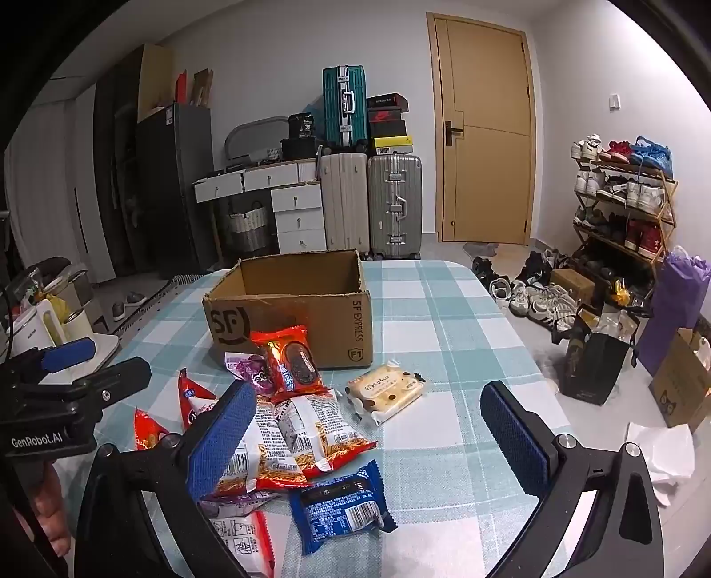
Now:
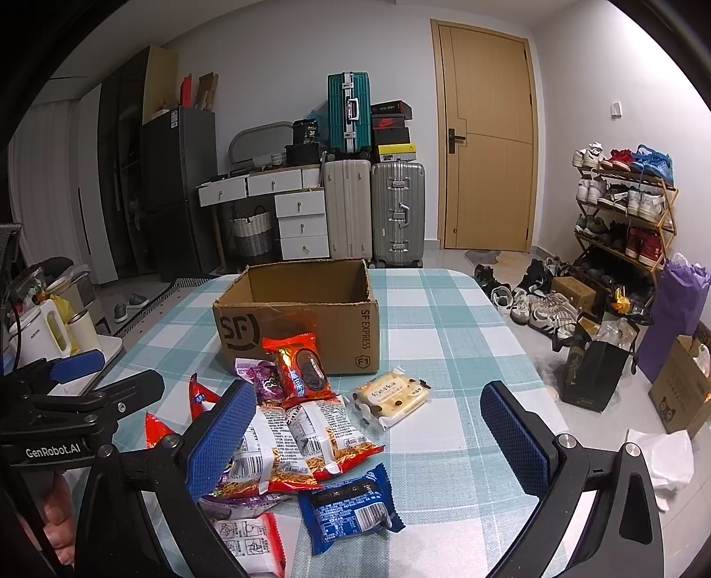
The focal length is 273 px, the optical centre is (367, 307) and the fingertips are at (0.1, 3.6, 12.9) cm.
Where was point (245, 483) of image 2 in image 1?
[231, 481]
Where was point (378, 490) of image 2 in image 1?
[370, 488]
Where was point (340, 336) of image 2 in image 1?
[332, 328]
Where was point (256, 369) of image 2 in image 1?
[245, 364]
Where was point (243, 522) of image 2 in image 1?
[231, 521]
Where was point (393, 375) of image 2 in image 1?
[387, 369]
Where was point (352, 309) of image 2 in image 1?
[344, 300]
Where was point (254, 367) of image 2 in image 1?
[244, 362]
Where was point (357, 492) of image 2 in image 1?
[348, 490]
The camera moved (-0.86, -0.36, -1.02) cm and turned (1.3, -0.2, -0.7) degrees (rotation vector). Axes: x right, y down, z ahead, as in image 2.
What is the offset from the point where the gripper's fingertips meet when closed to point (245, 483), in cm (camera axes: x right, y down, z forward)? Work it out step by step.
Same point in image 1: (231, 481)
Lens distortion: too large to triangulate
Depth ≈ 16.4 cm
Right of the camera ≈ -9.6 cm
Down from the camera ≈ 13.8 cm
From the fingertips = (right, down, depth) - fingertips = (-9.6, 13.8, 16.4) - (0.1, 3.6, 12.9) = (-9.7, 10.2, 3.5) cm
Between the fingers? no
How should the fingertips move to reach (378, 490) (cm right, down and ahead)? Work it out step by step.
Same point in image 1: (370, 488)
Lens distortion: too large to triangulate
Depth ≈ 19.8 cm
Right of the camera ≈ 1.0 cm
Down from the camera ≈ 15.9 cm
From the fingertips = (right, down, depth) - fingertips = (1.0, 15.9, 19.8) - (0.1, 3.6, 12.9) = (0.9, 12.3, 6.9) cm
Between the fingers? no
